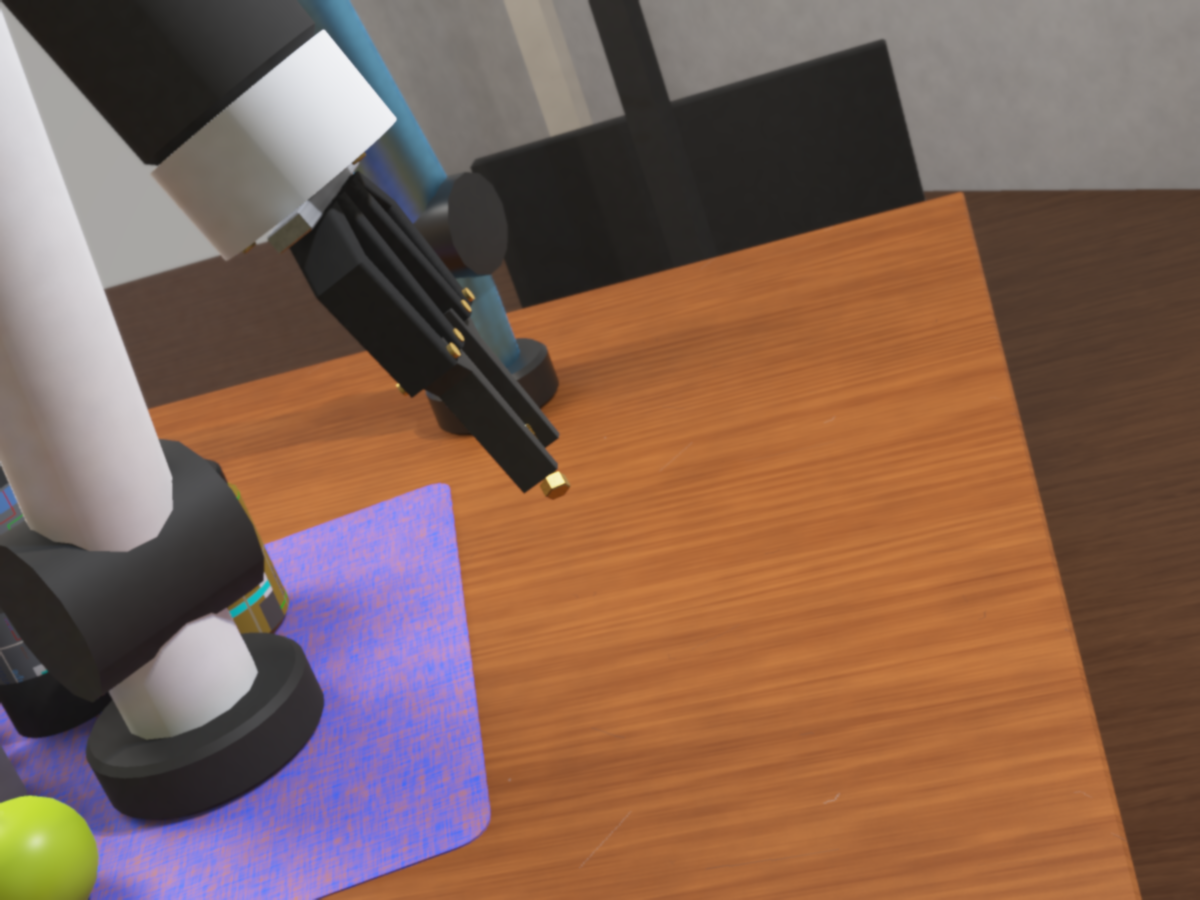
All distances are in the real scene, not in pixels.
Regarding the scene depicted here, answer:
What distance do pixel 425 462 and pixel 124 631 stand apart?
1.282 feet

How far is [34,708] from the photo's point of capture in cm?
92.9

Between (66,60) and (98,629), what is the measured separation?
38.1 cm

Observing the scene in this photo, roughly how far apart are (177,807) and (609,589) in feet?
0.84

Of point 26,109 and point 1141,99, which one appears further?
point 1141,99

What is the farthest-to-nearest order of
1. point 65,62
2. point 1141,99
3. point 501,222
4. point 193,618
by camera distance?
point 1141,99
point 501,222
point 193,618
point 65,62

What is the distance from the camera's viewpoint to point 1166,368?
8.400ft

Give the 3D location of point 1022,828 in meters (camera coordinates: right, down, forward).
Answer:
(0.162, 0.146, 0.607)

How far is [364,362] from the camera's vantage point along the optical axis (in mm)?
1387

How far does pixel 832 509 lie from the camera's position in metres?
0.88

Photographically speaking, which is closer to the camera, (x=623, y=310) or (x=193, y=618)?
(x=193, y=618)

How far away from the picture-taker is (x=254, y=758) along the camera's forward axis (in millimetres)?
804

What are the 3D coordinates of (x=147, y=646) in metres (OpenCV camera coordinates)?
(-0.224, 0.097, 0.783)

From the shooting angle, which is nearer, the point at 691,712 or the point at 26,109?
the point at 26,109

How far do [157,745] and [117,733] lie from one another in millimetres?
38

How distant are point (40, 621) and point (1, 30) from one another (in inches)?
11.40

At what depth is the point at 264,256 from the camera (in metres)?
5.32

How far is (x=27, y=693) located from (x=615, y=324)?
54.4cm

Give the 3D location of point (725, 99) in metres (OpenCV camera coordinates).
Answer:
(0.182, -0.508, 2.289)

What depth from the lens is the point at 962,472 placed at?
0.87 metres

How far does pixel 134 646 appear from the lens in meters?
0.77

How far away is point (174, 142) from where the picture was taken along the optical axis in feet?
1.45

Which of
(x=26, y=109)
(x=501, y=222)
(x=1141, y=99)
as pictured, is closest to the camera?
(x=26, y=109)
